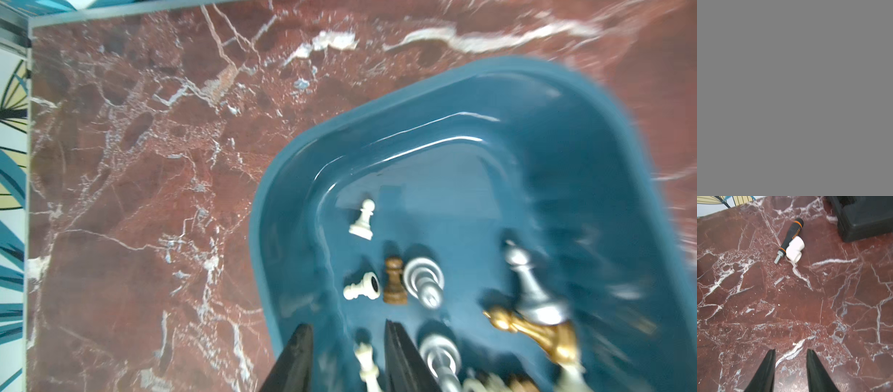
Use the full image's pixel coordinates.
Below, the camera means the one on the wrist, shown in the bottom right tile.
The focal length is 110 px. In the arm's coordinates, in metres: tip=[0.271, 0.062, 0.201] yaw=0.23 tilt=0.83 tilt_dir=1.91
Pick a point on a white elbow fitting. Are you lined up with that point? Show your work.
White elbow fitting: pixel (795, 249)
Spot straight below the gripper: (799, 343)
Gap right in the image: about -0.006 m
Gap up in the image: about 0.230 m
Image right, in the arm's axes = (cos(yaw), sin(yaw)) = (cos(0.23), sin(0.23)) = (0.974, 0.228)
Image up, in the arm's axes = (-sin(yaw), cos(yaw)) = (-0.228, 0.974)
Move = gap right * image right + gap up * image up = -0.006 * (0.974, 0.228) + 0.230 * (-0.228, 0.974) = (-0.058, 0.223) m
Goal = tip + move = (0.271, 0.062) + (-0.058, 0.223) = (0.213, 0.285) m
Distance to move = sqrt((-0.058)^2 + 0.223^2) = 0.230 m
Lined up (within 0.02 m)? 0.230 >= 0.02, so no
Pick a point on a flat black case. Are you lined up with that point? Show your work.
Flat black case: pixel (877, 214)
Spot straight below the gripper: (799, 343)
Gap right in the image: about 0.201 m
Gap up in the image: about 0.280 m
Image right, in the arm's axes = (cos(yaw), sin(yaw)) = (cos(0.23), sin(0.23)) = (0.974, 0.228)
Image up, in the arm's axes = (-sin(yaw), cos(yaw)) = (-0.228, 0.974)
Move = gap right * image right + gap up * image up = 0.201 * (0.974, 0.228) + 0.280 * (-0.228, 0.974) = (0.132, 0.319) m
Goal = tip + move = (0.271, 0.062) + (0.132, 0.319) = (0.403, 0.381) m
Distance to move = sqrt(0.132^2 + 0.319^2) = 0.345 m
Lined up (within 0.02 m)? 0.345 >= 0.02, so no
